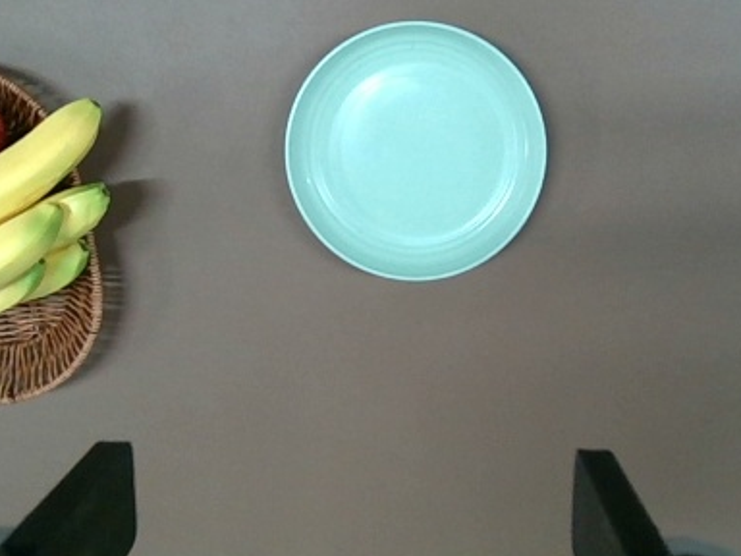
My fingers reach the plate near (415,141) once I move 2.1 centimeters to the right, 7.7 centimeters up and 43.1 centimeters forward.
